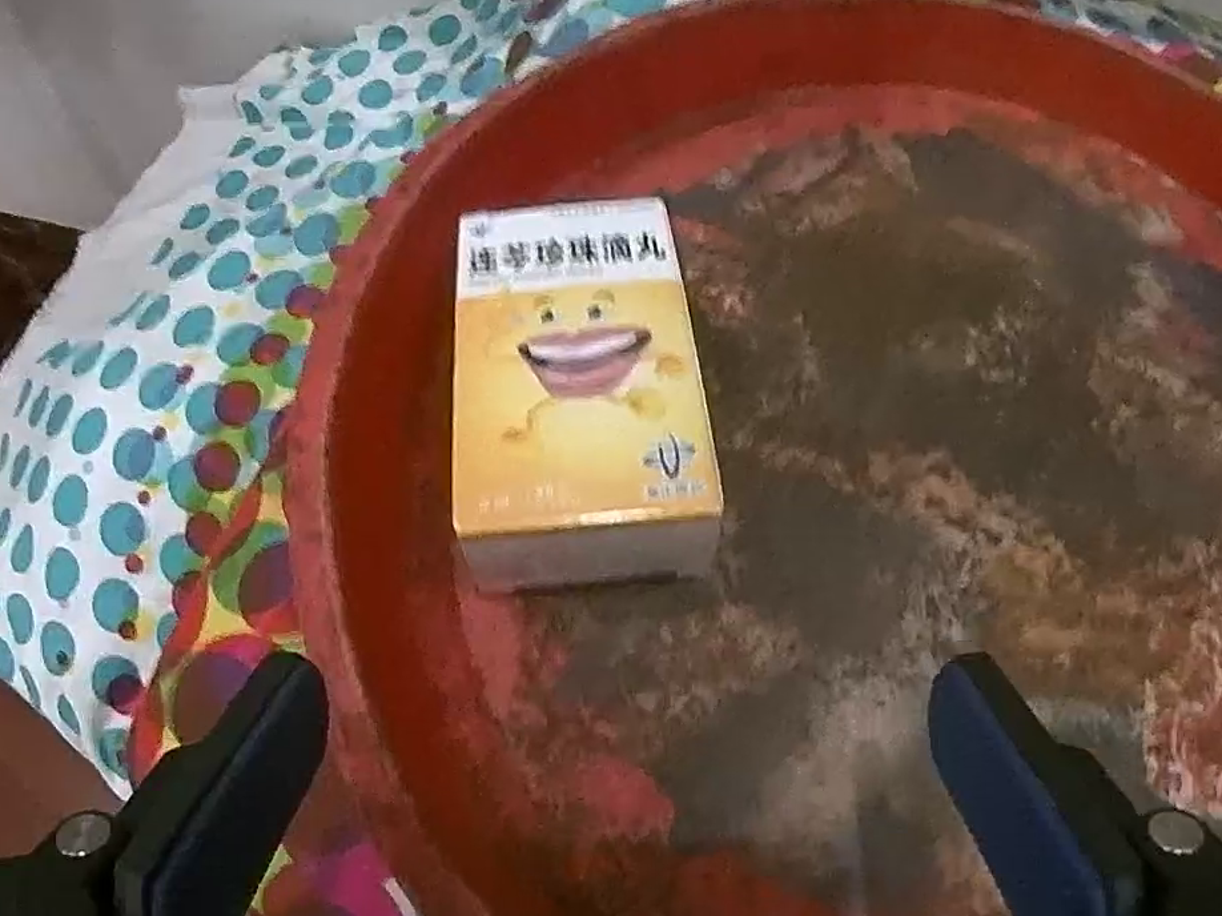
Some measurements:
To grasp the small box near (582, 432), the gripper must open about 50 mm.
The distance from the camera to the small box near (582, 432) is 159 mm.
Of the polka-dot cloth near (101, 546) and the red tray near (1070, 384), the camera is closer to the red tray.
